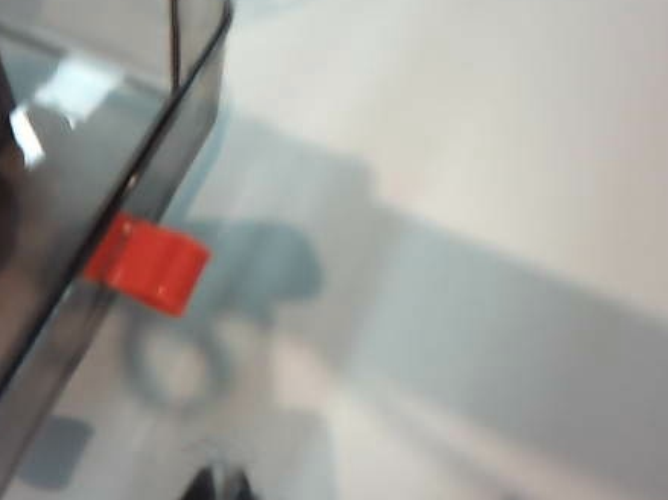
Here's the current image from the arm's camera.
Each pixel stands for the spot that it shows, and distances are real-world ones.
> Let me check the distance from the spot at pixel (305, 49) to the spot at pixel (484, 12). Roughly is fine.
0.08 m
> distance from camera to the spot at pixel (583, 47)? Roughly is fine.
0.30 m
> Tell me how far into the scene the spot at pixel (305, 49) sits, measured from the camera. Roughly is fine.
0.27 m
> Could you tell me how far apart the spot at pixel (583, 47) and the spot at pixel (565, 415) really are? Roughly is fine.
0.16 m
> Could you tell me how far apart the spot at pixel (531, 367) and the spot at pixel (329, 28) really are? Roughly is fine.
0.15 m
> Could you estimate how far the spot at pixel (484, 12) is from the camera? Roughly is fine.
0.30 m
